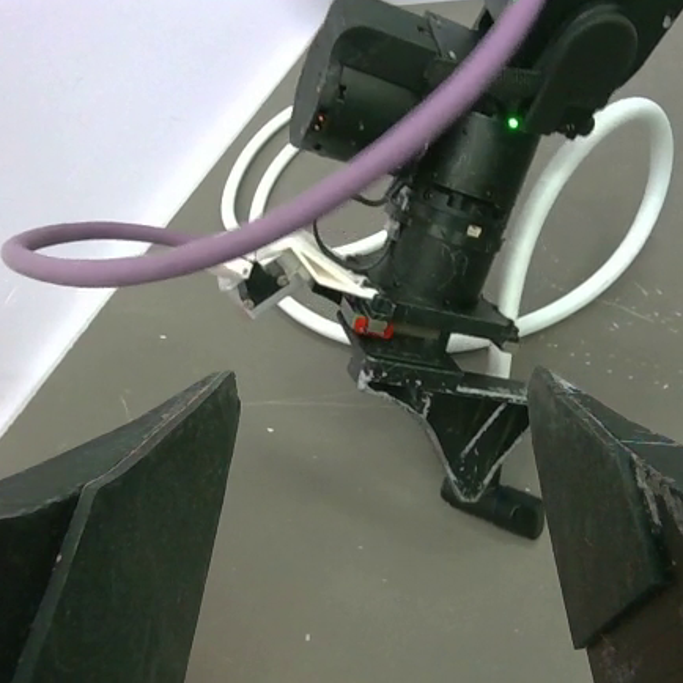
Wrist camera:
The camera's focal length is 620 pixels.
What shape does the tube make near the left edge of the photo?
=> A rounded, narrow loop
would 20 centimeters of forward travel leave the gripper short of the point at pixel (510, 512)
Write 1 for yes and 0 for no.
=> 0
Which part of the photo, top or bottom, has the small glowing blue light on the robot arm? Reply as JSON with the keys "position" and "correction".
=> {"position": "top", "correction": "The small glowing light is green, not blue."}
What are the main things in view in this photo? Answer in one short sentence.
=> A black robot arm, a purple tube, a white tube and two dark gripper fingers are in view over a grey surface.
